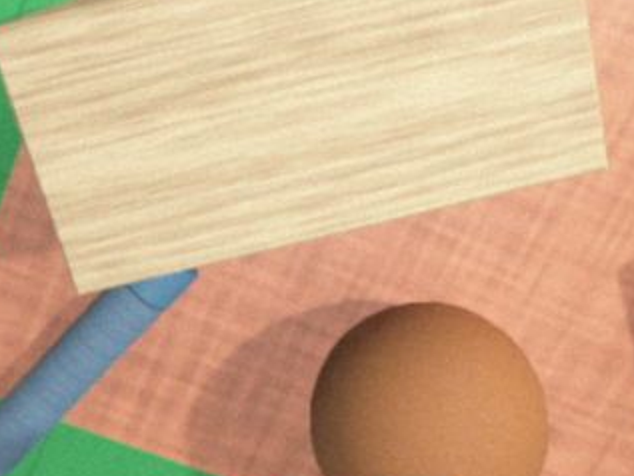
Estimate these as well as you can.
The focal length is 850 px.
Input: For the block located at [309, 89] and the ball located at [429, 417], whose distance to the camera is larger?
Output: I'd go with the ball.
Input: Estimate how far from the lens the marker located at [51, 389] is. (in millimeters)
Output: 242 mm from the camera.
Input: From the camera, how far is the surface at [521, 143]? (in millimeters)
Output: I'd say 168 mm.
Input: From this vantage point, how far off is the surface at [409, 239]? (in millimeters)
Output: Estimated at 251 mm.
Input: How far away from the viewer does the surface at [541, 455] sit? (in millimeters)
Output: 217 mm or so.
Input: Measure the block located at [309, 89] to the marker located at [51, 389], straight line. (in millimeters)
Output: They're about 131 mm apart.
Input: Depth comparison between the surface at [45, 391] and the surface at [391, 459]: which is farther?
Output: The surface at [45, 391] is deeper.
